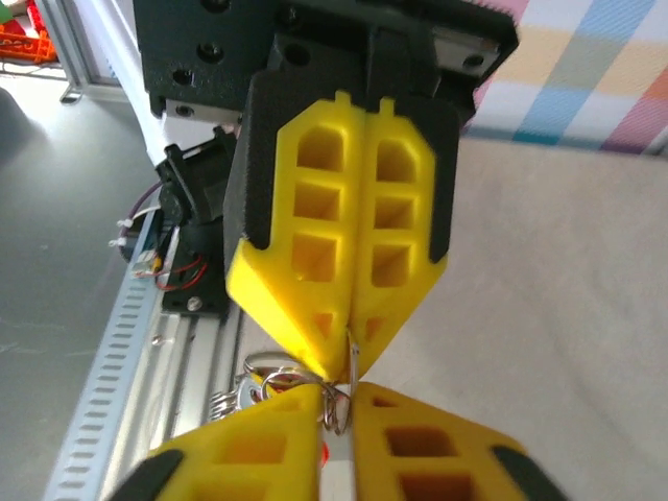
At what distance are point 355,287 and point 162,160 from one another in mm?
329

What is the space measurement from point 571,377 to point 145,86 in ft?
1.61

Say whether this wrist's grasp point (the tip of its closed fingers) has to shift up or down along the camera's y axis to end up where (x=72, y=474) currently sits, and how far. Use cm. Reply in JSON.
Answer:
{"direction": "down", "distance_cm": 14.9}

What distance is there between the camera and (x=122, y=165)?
0.55 metres

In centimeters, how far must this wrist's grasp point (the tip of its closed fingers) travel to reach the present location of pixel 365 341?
1.6

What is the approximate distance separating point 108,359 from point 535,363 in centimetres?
44.4

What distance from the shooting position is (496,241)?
548 mm

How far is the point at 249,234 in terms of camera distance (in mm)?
84

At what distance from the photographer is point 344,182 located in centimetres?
9.0

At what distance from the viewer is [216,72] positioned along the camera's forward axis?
0.11 meters

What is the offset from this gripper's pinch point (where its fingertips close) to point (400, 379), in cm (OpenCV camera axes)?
(7.1, 9.5, 32.6)

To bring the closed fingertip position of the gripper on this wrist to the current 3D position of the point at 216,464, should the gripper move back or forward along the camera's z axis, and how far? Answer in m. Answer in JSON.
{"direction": "back", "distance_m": 0.031}

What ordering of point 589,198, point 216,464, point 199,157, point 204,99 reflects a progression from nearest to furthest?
point 216,464 < point 204,99 < point 199,157 < point 589,198

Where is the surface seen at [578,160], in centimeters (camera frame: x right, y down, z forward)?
(42.0, -15.4, 68.4)

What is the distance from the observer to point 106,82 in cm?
64.5

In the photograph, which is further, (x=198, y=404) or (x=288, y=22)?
(x=198, y=404)

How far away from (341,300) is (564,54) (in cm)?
71.7

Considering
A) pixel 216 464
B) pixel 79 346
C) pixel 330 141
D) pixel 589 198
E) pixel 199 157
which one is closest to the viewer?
pixel 216 464

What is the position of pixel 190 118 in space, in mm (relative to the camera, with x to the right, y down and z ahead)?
(-44, -42, 129)

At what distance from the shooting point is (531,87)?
0.67 metres

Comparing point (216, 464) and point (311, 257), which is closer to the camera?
point (216, 464)

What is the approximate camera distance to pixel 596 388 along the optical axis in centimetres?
43.7

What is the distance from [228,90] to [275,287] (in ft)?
0.20

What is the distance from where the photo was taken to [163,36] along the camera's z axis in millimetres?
96

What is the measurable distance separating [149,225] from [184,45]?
0.44 metres

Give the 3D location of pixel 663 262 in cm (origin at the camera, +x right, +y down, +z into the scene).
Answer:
(46.5, 1.5, 56.5)

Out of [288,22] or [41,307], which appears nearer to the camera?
[288,22]
